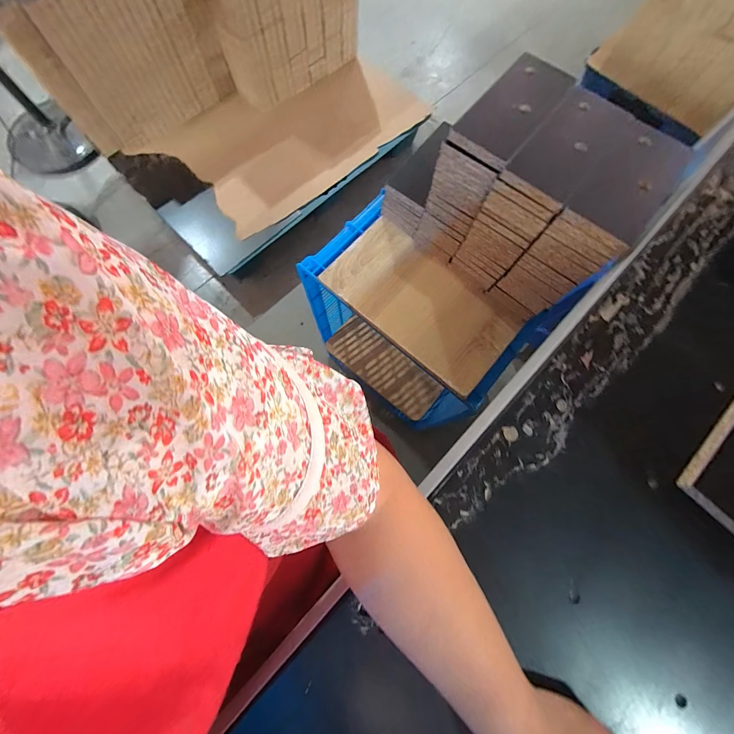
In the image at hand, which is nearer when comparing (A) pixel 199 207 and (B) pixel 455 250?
(B) pixel 455 250

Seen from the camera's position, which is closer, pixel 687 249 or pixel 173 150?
pixel 687 249

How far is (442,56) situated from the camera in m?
1.914

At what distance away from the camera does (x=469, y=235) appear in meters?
0.537

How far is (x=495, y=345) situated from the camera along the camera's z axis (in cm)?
60.4

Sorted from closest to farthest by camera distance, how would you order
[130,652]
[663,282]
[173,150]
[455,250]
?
[130,652], [663,282], [455,250], [173,150]

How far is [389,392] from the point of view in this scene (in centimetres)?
105.0

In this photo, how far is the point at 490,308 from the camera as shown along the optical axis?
2.051 ft

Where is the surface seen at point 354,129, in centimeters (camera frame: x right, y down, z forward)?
(-5.8, -110.1, 147.8)

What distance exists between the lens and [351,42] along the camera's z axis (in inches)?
61.08

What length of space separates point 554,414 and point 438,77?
2.322 m

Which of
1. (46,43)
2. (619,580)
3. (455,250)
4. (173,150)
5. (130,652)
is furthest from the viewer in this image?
(173,150)

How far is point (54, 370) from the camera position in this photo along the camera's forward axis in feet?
0.280

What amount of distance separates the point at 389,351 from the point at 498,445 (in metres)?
0.796

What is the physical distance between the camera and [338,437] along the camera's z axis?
7.32 inches

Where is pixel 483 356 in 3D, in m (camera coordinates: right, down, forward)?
(0.218, -0.019, 0.596)

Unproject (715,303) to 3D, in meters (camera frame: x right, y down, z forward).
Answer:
(0.455, -0.083, 0.416)

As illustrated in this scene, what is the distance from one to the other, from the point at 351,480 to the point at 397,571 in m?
0.076

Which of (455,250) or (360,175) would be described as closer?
(455,250)

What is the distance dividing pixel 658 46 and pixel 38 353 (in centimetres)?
253.5

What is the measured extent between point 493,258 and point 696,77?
1.972m

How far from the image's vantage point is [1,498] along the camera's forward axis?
8.0 centimetres

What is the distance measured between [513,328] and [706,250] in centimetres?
27.5
